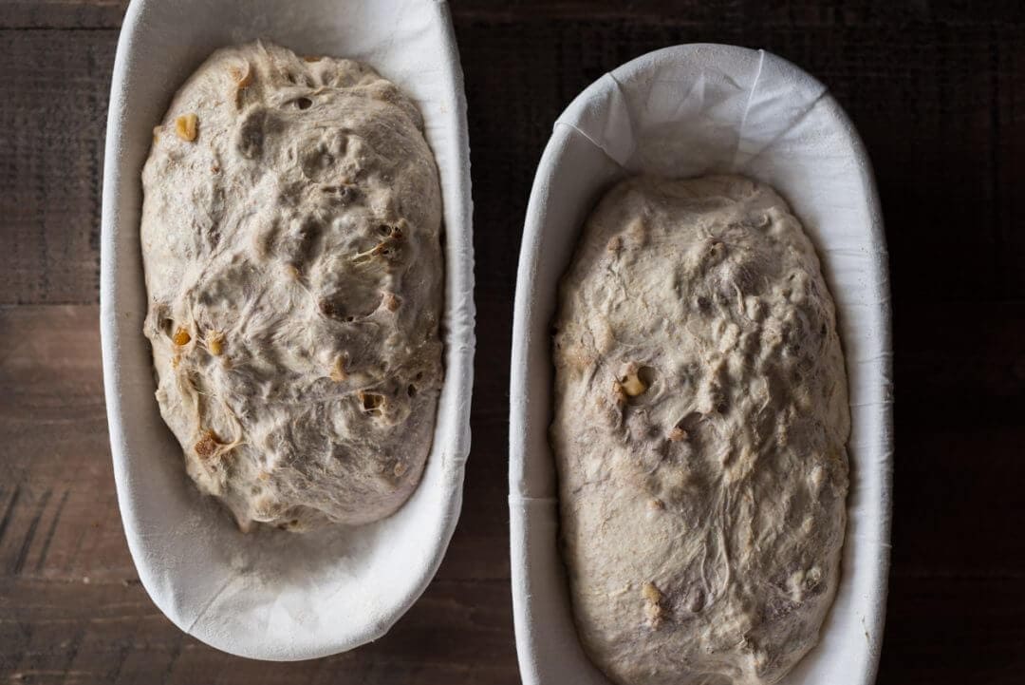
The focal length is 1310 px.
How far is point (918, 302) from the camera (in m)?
0.608
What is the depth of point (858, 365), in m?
0.551
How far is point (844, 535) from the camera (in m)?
0.548
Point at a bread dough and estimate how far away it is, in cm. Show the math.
Position in the image: (293, 285)
Edges: (277, 47), (309, 527)
Span in the image = √((309 - 277)² + (527 - 47)²) = 481 px
Actual span ≈ 20.0 cm
Distance from the camera = focal length × actual span / span in the image = 1310 × 20.0 / 481 = 54.5 cm
